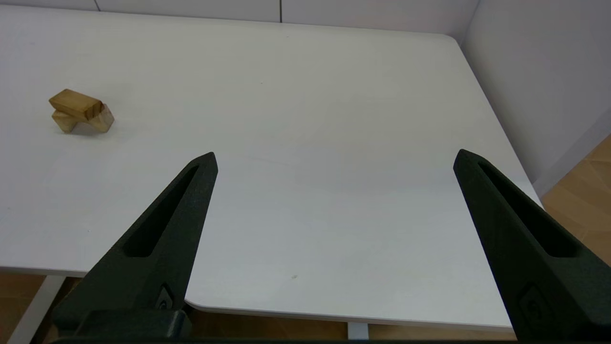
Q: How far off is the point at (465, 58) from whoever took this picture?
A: Around 62.3 centimeters.
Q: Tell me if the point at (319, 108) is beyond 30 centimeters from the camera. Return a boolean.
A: True
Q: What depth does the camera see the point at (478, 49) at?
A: Around 61.8 centimeters.
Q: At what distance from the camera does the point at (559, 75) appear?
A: Around 40.1 centimeters.
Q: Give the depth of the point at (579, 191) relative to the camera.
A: Around 123.2 centimeters.
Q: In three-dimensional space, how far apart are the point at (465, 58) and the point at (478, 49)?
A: Around 3.0 centimeters.
